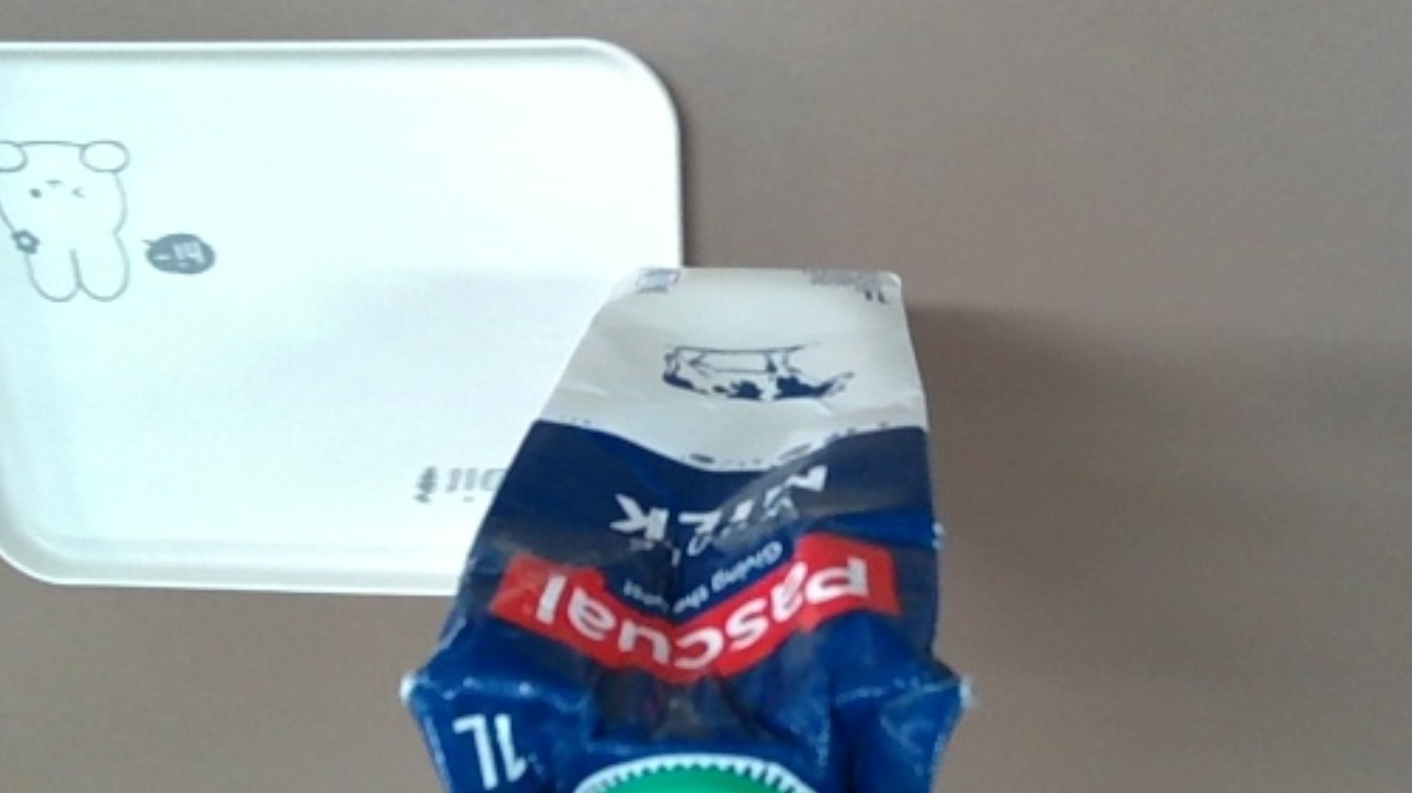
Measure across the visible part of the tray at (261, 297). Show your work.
Real size: about 22.7 cm
Opposite edges: (283, 44), (285, 589)
Apparent size = sqrt((285 - 283)^2 + (589 - 44)^2) = 545 px
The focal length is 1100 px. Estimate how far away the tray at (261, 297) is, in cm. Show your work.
Distance = focal length * real size / apparent size = 1100 * 22.7 / 545 = 45.8 cm
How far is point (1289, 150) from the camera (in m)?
0.399
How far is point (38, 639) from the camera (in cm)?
49.7
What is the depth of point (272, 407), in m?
0.455
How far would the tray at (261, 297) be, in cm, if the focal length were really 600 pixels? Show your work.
Distance = focal length * real size / apparent size = 600 * 22.7 / 545 = 25.0 cm
